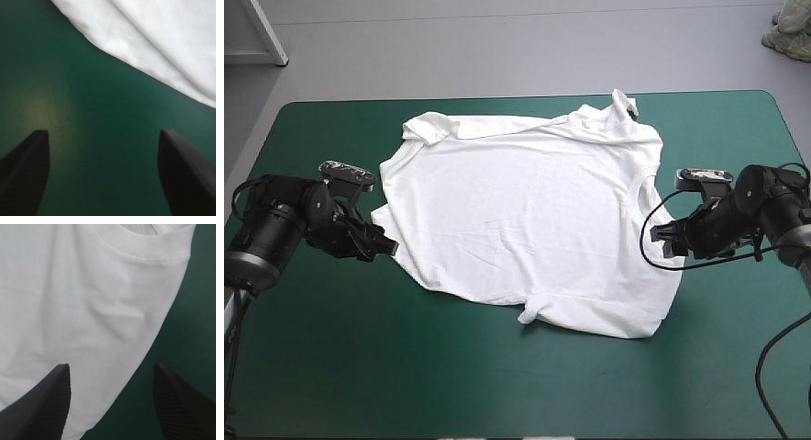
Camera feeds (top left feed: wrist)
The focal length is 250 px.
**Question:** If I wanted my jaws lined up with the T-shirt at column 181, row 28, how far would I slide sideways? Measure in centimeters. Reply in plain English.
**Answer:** The side offset from the fingertips to the T-shirt at column 181, row 28 works out to 7.2 cm to the right.

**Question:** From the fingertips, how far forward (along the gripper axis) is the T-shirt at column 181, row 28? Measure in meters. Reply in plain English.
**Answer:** Ignoring sideways offset, the T-shirt at column 181, row 28 is ahead of the fingertips along the approach axis by 0.132 m.

